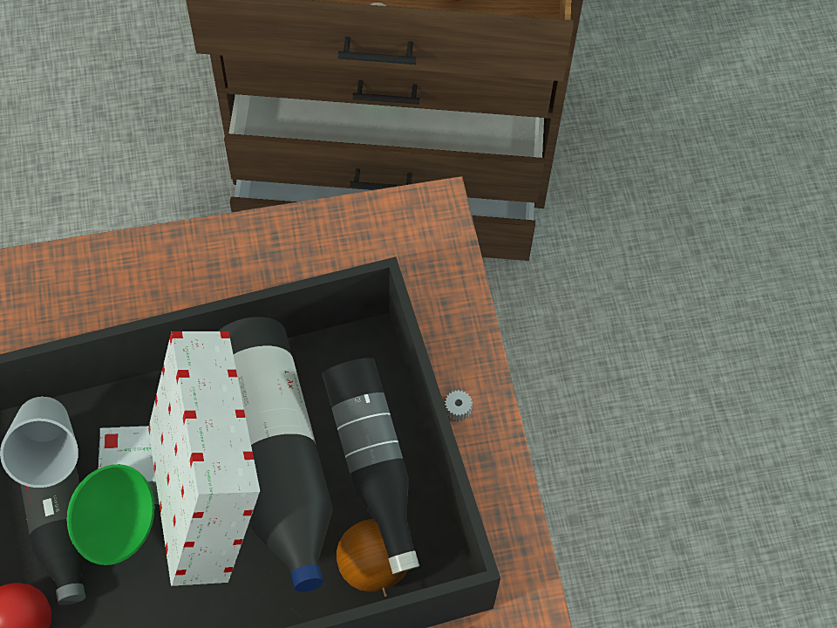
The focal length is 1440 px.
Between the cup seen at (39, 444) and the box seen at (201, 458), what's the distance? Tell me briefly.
Just about 0.30 m.
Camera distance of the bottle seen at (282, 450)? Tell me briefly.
The camera is 1.52 m from the bottle seen at (282, 450).
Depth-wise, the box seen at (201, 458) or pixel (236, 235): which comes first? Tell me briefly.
Pretty sure it's the box seen at (201, 458).
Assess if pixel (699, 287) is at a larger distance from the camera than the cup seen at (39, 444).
yes
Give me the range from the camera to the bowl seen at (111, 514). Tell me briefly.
I'd say 1.59 m.
